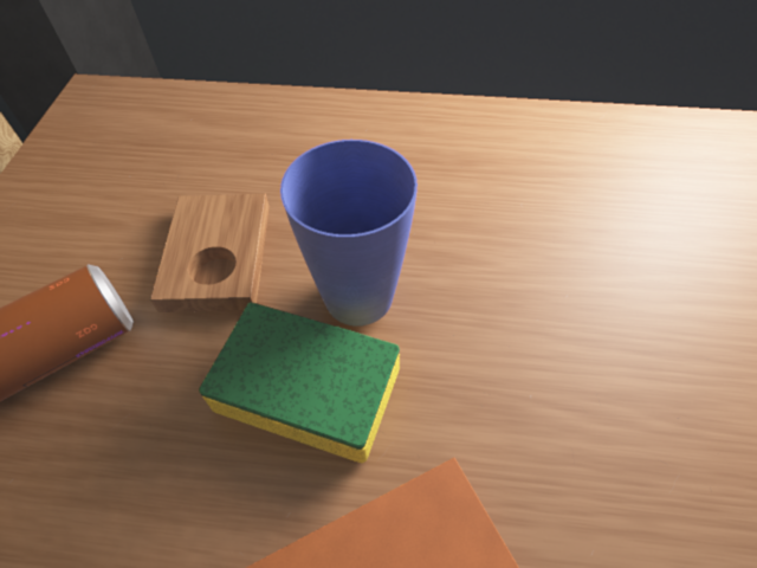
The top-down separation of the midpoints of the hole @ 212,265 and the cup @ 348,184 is 11.1cm.
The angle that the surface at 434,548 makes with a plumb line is 90°.
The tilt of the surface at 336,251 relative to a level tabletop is 86°.
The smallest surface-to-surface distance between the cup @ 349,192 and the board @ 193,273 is 4.8cm.
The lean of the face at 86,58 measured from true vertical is 0°.
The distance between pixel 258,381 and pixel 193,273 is 12.7cm.
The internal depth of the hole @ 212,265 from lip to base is 1.5cm.
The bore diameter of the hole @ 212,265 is 3.6cm.
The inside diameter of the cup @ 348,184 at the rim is 7.6cm.
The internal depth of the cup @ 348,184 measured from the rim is 10.9cm.
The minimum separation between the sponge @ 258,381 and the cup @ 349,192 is 1.6cm.
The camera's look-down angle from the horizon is 55°.
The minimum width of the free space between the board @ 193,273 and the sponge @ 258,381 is 1.5cm.
